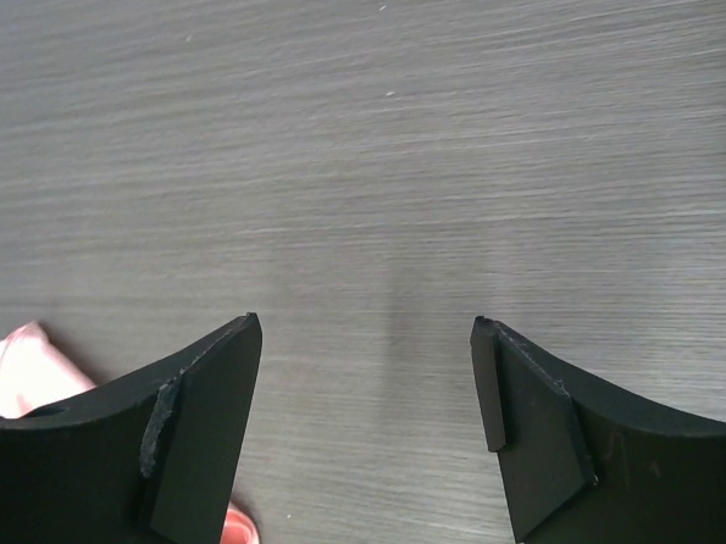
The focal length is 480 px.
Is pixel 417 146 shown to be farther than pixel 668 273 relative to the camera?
Yes

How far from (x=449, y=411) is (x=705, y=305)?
14.1cm

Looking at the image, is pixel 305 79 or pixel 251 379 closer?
pixel 251 379

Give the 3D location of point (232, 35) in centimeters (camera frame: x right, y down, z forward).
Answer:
(-9.7, -17.6, 35.8)

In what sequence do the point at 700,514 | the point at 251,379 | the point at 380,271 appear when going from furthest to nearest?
the point at 380,271 > the point at 251,379 > the point at 700,514

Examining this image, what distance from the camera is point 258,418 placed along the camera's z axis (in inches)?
11.62

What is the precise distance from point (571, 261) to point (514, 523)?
0.175 m

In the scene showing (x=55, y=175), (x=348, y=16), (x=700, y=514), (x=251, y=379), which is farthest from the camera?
(x=55, y=175)

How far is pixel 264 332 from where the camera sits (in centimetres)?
30.4

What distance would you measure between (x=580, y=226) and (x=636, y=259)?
3.3 cm

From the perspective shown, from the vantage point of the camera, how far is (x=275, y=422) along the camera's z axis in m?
0.291

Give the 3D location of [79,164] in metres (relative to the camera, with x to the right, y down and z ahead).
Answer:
(-0.224, -0.085, 0.381)

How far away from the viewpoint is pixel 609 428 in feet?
0.223

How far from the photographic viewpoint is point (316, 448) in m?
0.280

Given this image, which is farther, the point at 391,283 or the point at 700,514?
the point at 391,283

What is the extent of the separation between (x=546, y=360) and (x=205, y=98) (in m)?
0.329

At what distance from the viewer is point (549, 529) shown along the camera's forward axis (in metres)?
0.090

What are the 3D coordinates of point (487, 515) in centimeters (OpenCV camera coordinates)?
(6.5, 12.7, 24.6)

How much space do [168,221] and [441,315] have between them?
8.10 inches

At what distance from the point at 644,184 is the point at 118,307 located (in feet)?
1.135

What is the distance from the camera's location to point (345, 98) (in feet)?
1.042

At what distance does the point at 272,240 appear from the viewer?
31.5 cm

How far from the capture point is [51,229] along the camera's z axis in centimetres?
37.7
